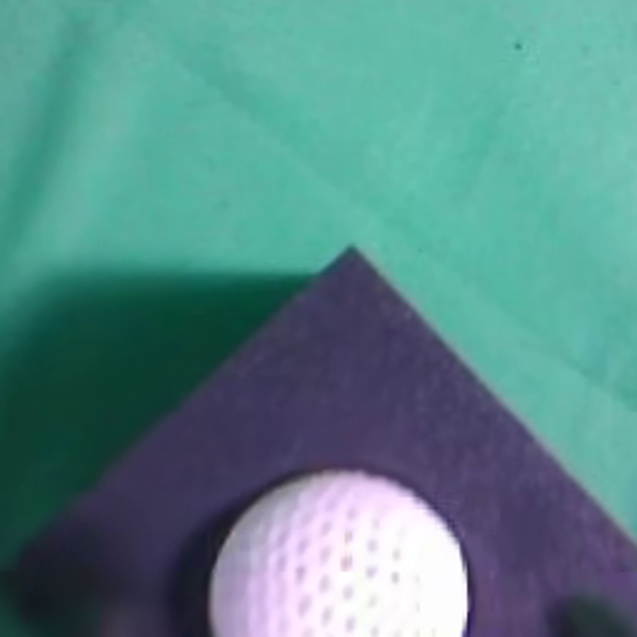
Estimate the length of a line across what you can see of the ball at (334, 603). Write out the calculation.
Real size ≈ 4.0 cm
Edge pixels: (208, 603), (468, 603)
Apparent size = 468 - 208 = 260 px
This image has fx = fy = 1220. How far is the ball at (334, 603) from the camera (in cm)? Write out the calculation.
Depth = focal length × real size / apparent size = 1220 × 4.0 / 260 = 18.8 cm
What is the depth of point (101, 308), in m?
0.28
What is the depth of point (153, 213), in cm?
28.0
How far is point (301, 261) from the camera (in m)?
0.28
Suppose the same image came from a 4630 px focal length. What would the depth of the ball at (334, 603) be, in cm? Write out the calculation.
Depth = focal length × real size / apparent size = 4630 × 4.0 / 260 = 71.2 cm
